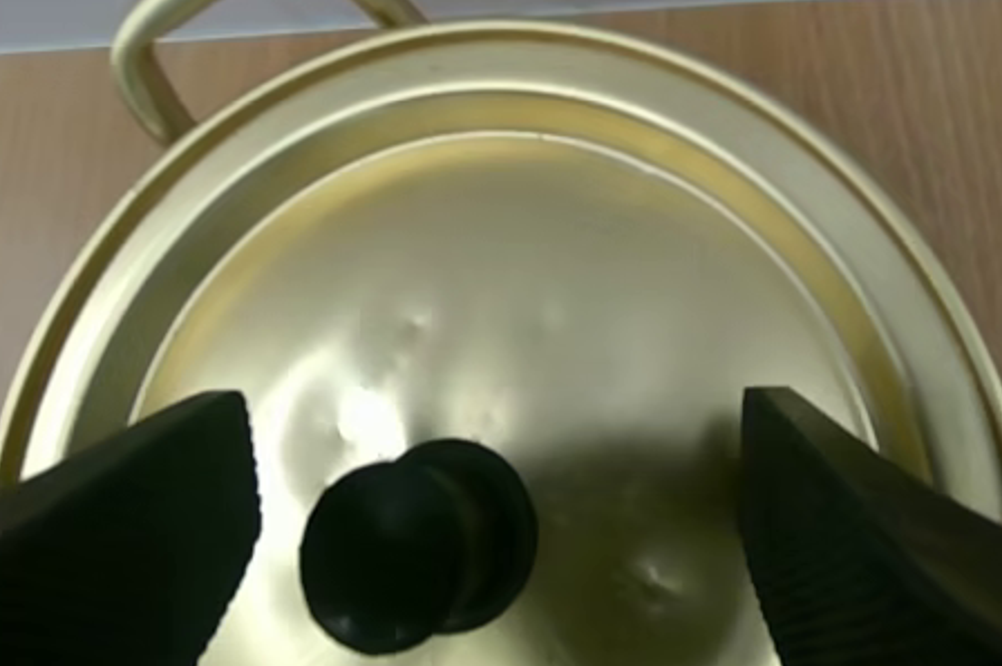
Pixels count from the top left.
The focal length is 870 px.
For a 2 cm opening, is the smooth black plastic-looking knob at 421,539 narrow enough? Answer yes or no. no
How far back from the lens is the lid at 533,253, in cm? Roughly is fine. 14 cm
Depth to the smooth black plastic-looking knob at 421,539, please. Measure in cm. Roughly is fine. 11 cm
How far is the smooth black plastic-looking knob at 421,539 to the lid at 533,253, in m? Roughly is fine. 0.05 m
